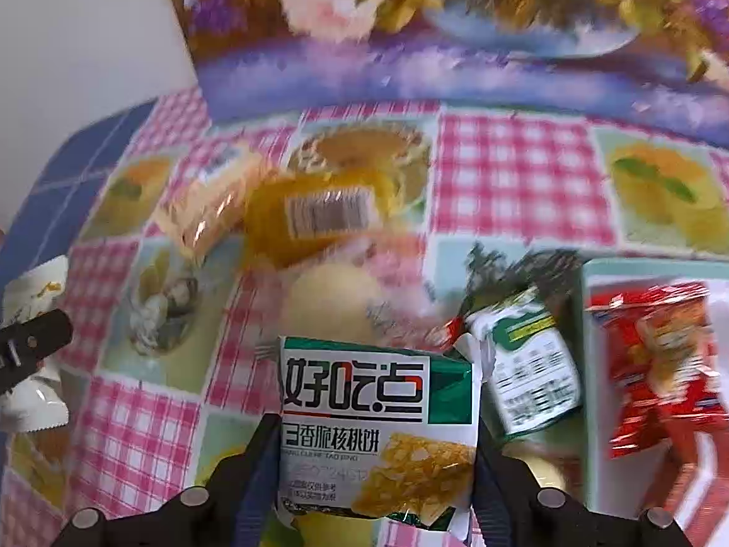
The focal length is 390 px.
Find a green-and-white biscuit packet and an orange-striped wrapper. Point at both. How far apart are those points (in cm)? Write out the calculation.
Green-and-white biscuit packet: at (377, 431), depth ≈ 10.3 cm
Orange-striped wrapper: at (210, 204), depth ≈ 24.4 cm
Difference across the image ≈ 15.7 cm
Depth difference = 24.4 − 10.3 = 14.1 cm
Straight-line distance = √(difference across the image² + depth difference²) = √(15.7² + 14.1²) = 21.1 cm
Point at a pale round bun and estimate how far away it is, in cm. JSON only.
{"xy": [333, 295], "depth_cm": 18.2}
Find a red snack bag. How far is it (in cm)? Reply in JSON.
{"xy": [661, 368], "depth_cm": 13.1}
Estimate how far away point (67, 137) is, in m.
0.505
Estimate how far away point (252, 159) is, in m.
0.252
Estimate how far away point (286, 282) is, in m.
0.195
